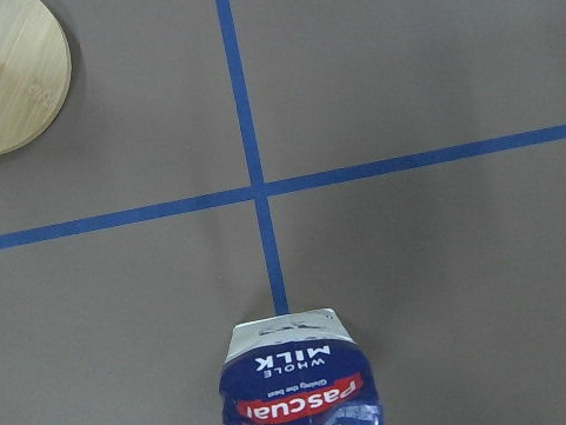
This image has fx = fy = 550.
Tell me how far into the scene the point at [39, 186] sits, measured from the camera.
Roughly 39.0 cm.
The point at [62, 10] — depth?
It's roughly 39.4 cm from the lens.
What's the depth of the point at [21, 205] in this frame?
That's 38.9 cm.
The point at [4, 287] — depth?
The camera is 38.8 cm from the point at [4, 287].
